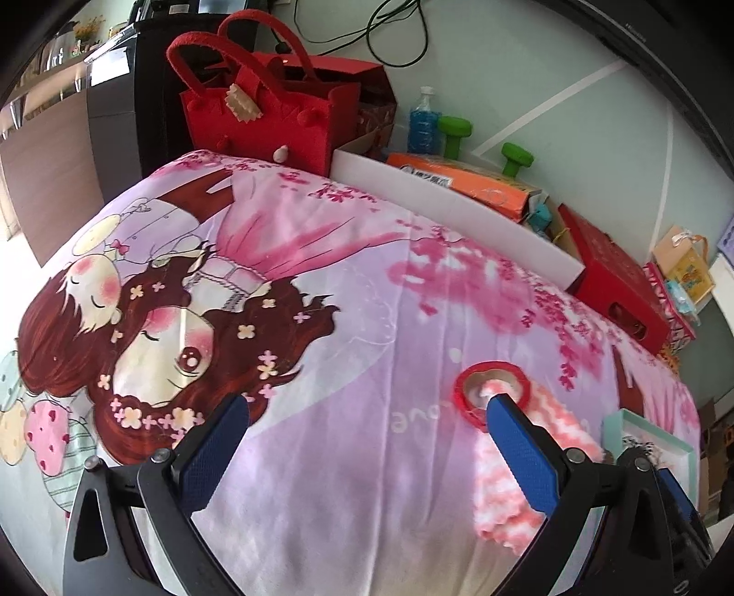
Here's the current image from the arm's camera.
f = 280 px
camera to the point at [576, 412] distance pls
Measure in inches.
8.1 in.

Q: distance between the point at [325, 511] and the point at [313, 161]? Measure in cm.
40.5 cm.

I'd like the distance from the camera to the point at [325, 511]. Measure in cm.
12.8 cm.

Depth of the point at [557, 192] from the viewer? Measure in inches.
19.9 in.

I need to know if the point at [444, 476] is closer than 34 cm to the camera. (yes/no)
Yes.

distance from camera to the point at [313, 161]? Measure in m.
0.357 m.

